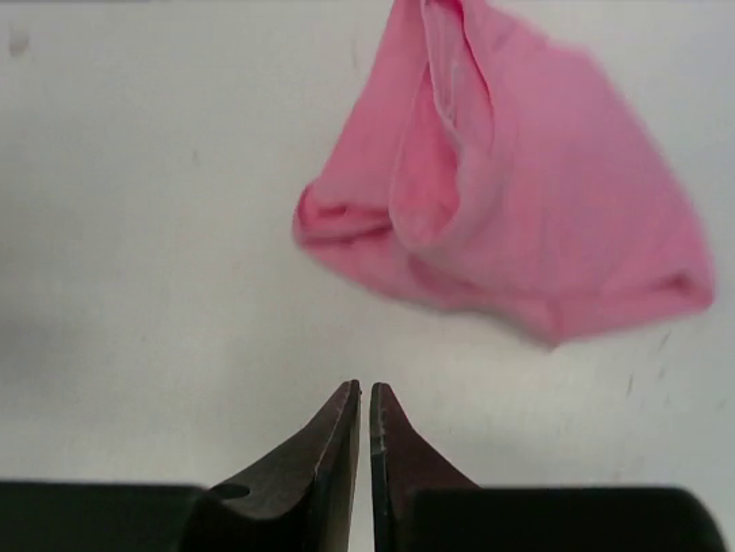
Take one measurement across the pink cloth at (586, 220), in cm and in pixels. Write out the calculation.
True size: about 32.4 cm
Endpoints: (353, 109), (713, 281)
Size in the image = sqrt((713 - 353)^2 + (281 - 109)^2) = 399 px
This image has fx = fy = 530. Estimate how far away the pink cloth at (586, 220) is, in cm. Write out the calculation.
Distance = focal length * true size / size in the image = 530 * 32.4 / 399 = 43.0 cm
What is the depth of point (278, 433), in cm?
44.6
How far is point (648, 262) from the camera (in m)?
0.41
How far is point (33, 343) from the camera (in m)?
0.51
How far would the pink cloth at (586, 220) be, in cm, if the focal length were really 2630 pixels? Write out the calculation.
Distance = focal length * true size / size in the image = 2630 * 32.4 / 399 = 213.6 cm
